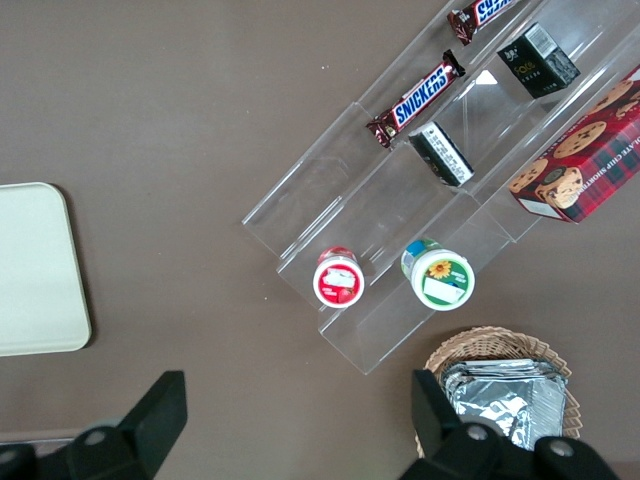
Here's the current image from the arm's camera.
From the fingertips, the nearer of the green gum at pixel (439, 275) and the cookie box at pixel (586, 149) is the green gum.
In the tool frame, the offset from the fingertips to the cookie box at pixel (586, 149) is 23.9 centimetres right, 10.9 centimetres up and 19.9 centimetres forward.
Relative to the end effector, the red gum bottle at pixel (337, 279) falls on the right.
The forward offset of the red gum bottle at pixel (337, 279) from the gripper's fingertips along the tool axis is 25.6 centimetres.
